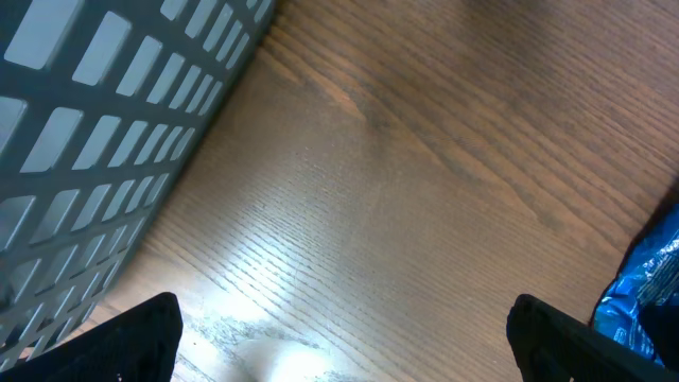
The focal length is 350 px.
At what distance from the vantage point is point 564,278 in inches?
11.17

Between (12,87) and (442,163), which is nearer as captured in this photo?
(12,87)

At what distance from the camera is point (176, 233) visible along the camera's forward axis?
0.290 meters

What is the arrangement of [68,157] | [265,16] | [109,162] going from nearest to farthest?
[68,157]
[109,162]
[265,16]

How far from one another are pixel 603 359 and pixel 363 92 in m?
0.245

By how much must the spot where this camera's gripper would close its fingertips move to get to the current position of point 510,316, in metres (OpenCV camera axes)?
(0.048, 0.001, 0.000)

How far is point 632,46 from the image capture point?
26.9 cm

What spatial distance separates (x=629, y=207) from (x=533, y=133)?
0.330 feet

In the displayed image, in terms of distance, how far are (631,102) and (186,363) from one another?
43.0 cm

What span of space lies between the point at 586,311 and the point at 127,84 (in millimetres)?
356

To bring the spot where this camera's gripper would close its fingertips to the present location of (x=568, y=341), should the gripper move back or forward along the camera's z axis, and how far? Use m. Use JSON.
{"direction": "back", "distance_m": 0.024}

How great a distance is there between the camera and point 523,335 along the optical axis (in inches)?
3.48

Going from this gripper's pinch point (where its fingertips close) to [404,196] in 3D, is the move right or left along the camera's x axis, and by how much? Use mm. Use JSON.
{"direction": "right", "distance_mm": 52}

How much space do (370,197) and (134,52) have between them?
194 millimetres

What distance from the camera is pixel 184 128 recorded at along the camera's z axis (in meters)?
0.217

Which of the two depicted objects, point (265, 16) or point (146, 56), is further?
point (265, 16)

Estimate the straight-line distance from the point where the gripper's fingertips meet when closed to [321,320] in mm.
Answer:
212

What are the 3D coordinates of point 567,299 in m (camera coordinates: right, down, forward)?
(0.188, 0.090, 0.285)

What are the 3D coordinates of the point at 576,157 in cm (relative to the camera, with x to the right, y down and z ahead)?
(19.0, -2.8, 27.7)

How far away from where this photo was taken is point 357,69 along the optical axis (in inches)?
10.91

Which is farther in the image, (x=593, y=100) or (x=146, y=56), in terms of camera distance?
(x=593, y=100)

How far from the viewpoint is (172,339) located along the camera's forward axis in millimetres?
99

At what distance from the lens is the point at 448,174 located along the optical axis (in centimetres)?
28.1

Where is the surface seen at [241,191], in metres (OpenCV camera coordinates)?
(-0.084, 0.000, 0.286)

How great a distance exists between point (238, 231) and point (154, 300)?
202 mm

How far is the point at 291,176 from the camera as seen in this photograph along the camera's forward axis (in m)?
0.284

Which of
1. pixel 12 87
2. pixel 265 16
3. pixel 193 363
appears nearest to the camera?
pixel 12 87
